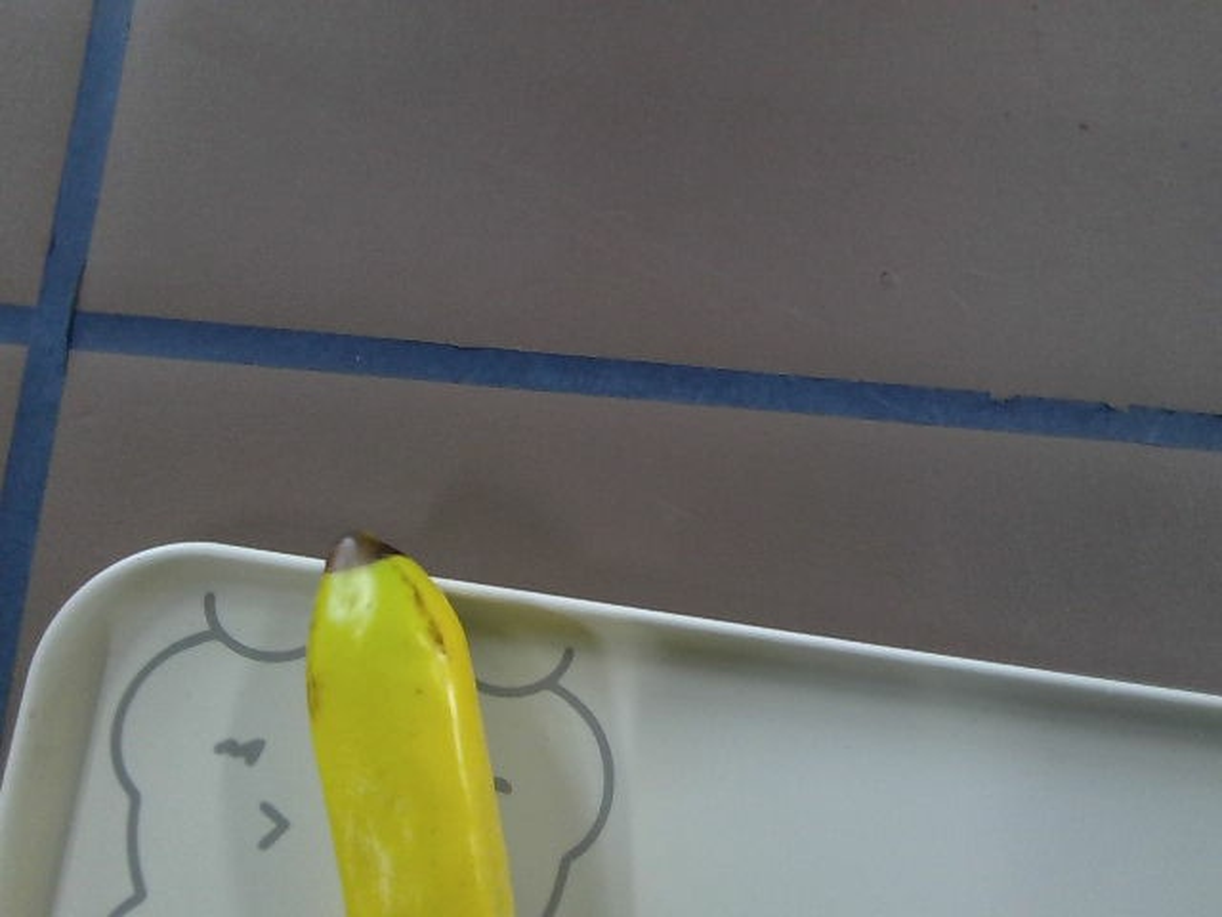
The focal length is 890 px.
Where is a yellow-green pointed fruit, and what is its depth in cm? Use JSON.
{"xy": [396, 726], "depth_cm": 16.9}
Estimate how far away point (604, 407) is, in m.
0.220
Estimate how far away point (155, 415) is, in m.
0.214
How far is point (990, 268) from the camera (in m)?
0.231
